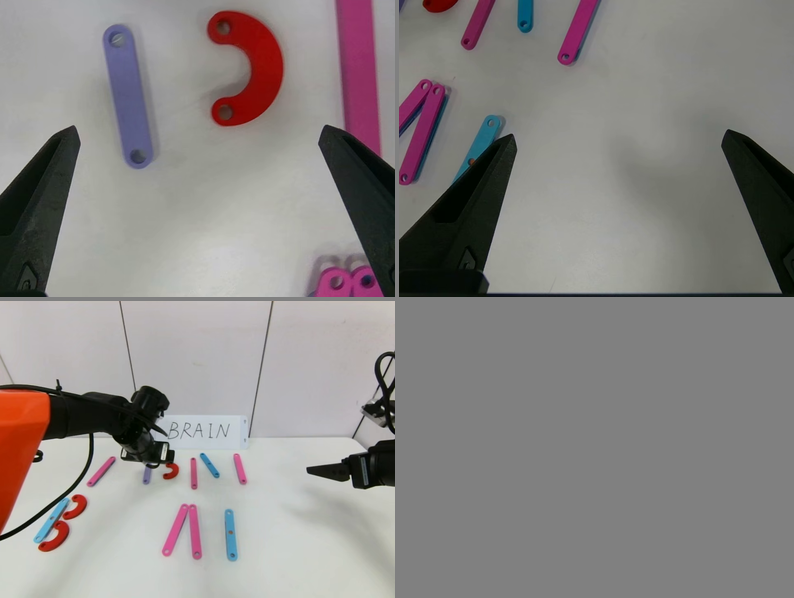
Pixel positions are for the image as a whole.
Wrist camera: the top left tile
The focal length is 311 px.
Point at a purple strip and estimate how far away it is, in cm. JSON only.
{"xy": [127, 96], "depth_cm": 19.1}
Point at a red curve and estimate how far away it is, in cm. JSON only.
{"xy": [254, 69], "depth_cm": 18.8}
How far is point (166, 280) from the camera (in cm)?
20.9
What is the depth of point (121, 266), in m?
0.209
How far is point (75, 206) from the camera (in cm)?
20.5
